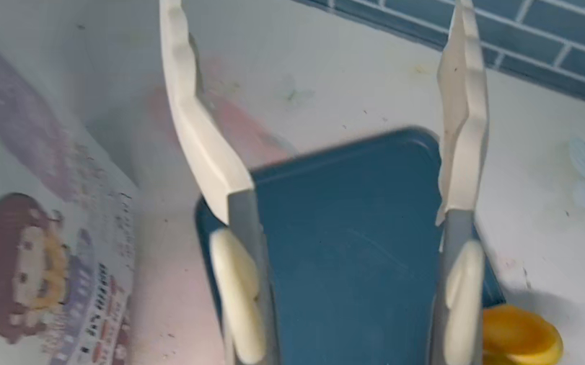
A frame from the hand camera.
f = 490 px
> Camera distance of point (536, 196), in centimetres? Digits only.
52.1
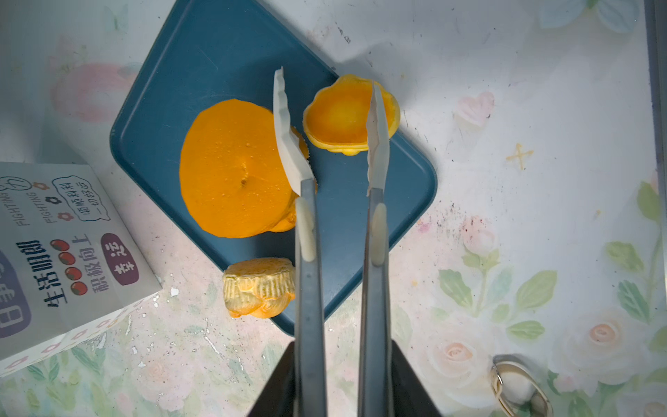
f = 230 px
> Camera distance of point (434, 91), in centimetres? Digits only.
26.1
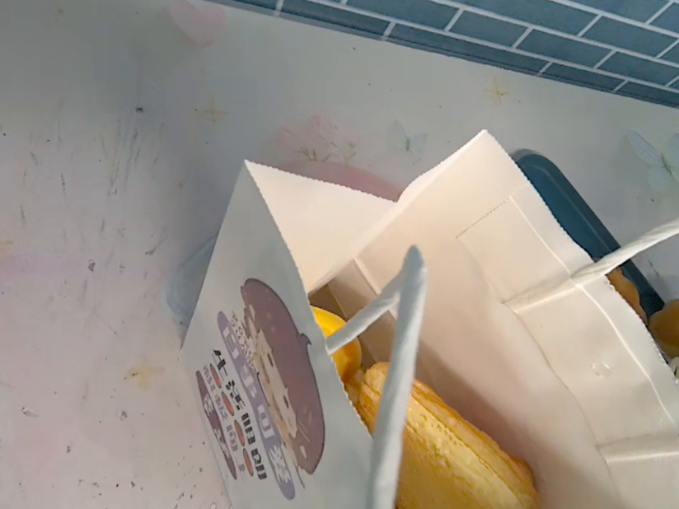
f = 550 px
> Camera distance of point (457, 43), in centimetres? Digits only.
64.2
